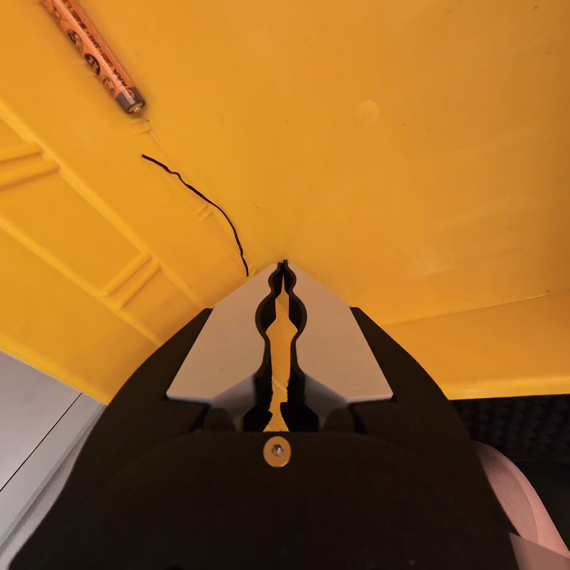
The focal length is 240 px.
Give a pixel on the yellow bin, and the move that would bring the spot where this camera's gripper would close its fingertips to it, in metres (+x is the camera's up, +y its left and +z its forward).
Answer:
[370,154], offset (0.045, -0.039, -0.045)

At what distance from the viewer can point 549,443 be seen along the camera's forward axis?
21.4cm

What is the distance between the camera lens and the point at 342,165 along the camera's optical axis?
0.370 feet

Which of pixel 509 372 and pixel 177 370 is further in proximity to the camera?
pixel 509 372

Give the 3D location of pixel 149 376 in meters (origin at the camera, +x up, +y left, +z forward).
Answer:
(-0.027, 0.040, 0.070)

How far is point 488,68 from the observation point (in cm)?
8.5

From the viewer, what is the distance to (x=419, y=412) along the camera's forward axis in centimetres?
6.1

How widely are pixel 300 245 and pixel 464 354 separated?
114 millimetres

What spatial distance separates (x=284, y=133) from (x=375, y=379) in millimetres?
107

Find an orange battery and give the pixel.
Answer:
[95,61]

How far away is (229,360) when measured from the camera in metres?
0.075

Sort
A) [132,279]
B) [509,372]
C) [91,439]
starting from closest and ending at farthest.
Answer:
[91,439]
[132,279]
[509,372]

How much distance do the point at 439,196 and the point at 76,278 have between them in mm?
153

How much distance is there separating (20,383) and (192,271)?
249.6cm

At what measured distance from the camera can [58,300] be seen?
76mm

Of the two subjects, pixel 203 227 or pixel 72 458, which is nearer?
pixel 203 227

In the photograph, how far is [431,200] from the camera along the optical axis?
4.56 inches

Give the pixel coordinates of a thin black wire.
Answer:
(202,196)

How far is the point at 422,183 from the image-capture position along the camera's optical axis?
112mm

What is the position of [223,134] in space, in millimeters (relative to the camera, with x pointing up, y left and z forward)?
(71, 29, 113)
